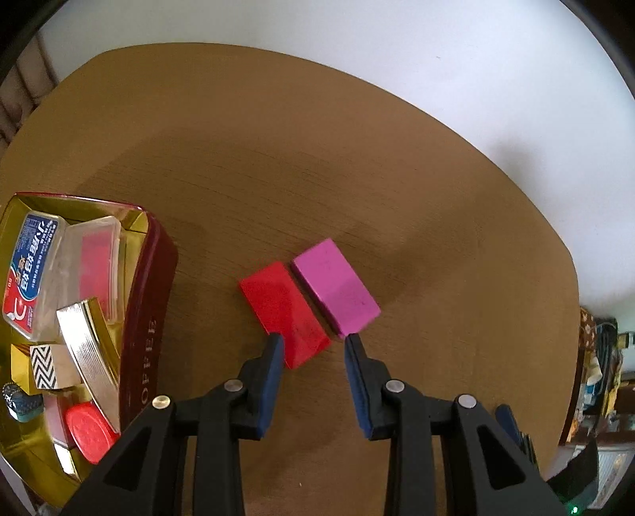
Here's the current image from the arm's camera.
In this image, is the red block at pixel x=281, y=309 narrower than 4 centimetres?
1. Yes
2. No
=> 1
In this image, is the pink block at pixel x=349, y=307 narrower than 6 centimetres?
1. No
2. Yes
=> 2
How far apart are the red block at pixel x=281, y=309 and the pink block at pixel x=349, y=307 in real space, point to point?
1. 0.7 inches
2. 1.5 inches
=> 2
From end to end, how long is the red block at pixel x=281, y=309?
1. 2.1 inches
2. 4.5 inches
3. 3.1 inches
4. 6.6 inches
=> 1
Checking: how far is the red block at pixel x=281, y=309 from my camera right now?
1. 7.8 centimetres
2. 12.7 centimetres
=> 2
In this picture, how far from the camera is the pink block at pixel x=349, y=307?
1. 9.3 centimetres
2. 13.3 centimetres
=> 2
